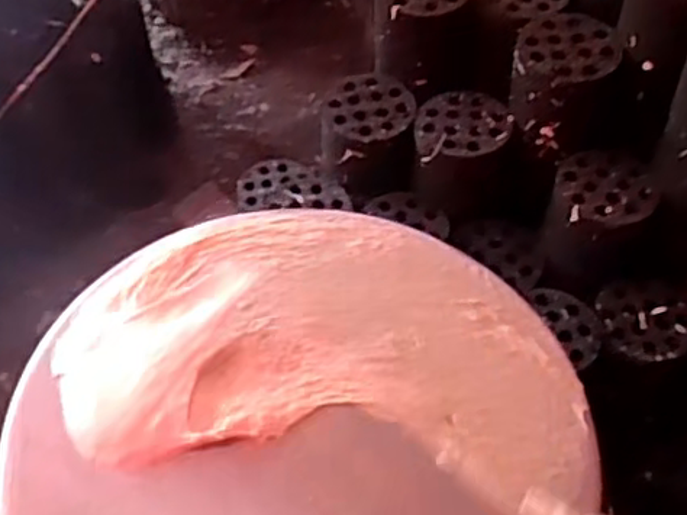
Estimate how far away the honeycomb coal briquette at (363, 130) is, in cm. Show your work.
Opposite edges: (366, 72), (366, 199)
Actual size ~ 13.4 cm
Size in the image = 199 - 72 = 127 px
Focal length ~ 880 px
Depth = focal length * actual size / size in the image = 880 * 13.4 / 127 = 92.9 cm
